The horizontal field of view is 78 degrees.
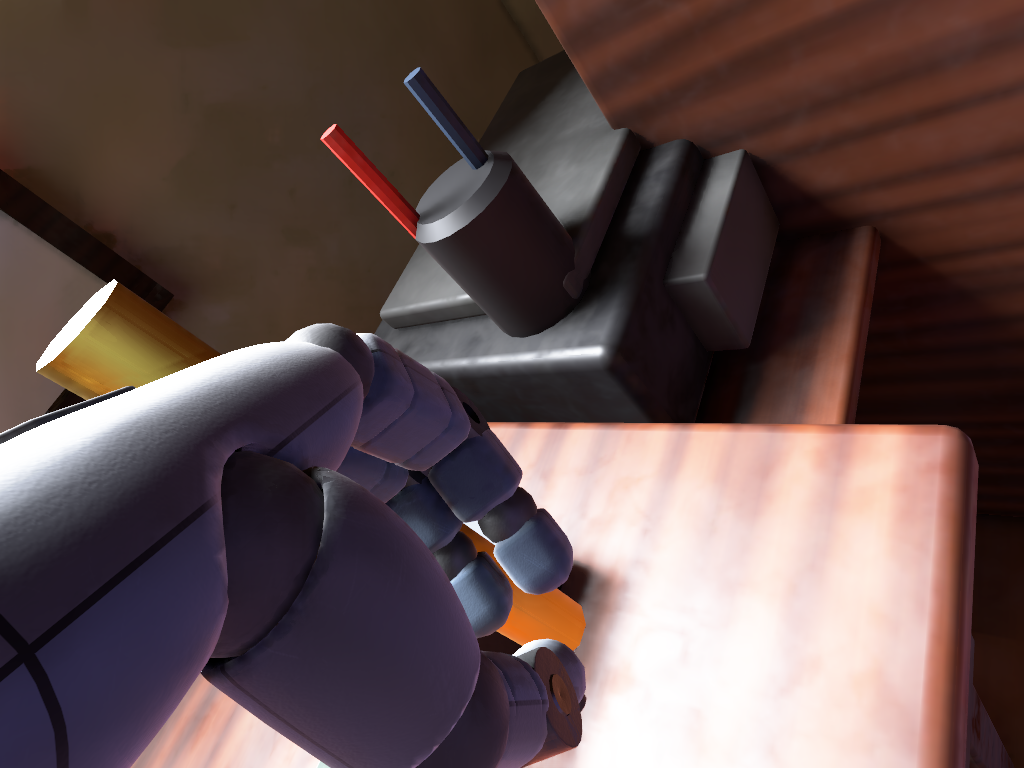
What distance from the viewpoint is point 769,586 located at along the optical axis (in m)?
0.317

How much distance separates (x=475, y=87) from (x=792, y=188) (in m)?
1.889

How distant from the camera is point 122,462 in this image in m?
0.058

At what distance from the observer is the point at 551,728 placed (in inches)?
4.15

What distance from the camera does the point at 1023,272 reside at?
57.4 cm

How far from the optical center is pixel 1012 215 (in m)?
0.533

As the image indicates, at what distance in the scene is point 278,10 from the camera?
1686 millimetres

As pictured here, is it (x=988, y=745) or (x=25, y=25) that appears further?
(x=25, y=25)

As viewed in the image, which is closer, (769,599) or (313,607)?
(313,607)

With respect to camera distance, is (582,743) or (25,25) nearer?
(582,743)

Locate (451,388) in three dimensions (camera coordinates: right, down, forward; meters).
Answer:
(-0.014, 0.001, 0.148)

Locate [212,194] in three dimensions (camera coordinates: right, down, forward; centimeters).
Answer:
(-73.1, -46.3, 154.1)

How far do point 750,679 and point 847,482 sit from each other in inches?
4.34

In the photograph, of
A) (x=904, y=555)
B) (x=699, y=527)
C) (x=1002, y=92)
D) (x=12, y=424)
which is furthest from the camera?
(x=12, y=424)

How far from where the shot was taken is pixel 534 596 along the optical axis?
229 mm

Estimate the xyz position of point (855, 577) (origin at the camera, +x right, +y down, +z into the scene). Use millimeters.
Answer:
(161, 91, 296)

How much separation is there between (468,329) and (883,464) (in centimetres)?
38.6

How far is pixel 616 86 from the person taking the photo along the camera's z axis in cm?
56.8

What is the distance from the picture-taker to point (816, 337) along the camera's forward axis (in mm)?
555

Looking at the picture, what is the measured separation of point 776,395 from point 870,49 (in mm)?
271

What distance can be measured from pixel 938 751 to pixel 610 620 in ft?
0.516

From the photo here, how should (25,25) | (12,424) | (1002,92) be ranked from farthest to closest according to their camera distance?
(25,25)
(12,424)
(1002,92)

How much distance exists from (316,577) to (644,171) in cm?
58.7
